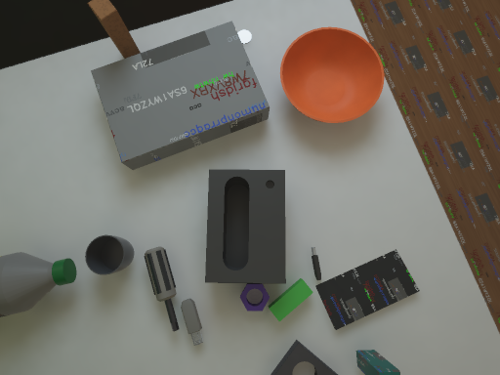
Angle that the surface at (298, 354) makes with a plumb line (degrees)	89 degrees
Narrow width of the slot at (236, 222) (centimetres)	3.0 cm
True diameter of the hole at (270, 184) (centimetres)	1.1 cm
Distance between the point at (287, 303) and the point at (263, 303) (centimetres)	3.0 cm
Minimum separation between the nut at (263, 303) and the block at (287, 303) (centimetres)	0.5 cm
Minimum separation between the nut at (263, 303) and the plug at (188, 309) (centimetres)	5.8 cm
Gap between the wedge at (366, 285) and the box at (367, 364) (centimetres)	3.4 cm
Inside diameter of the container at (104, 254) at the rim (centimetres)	4.4 cm
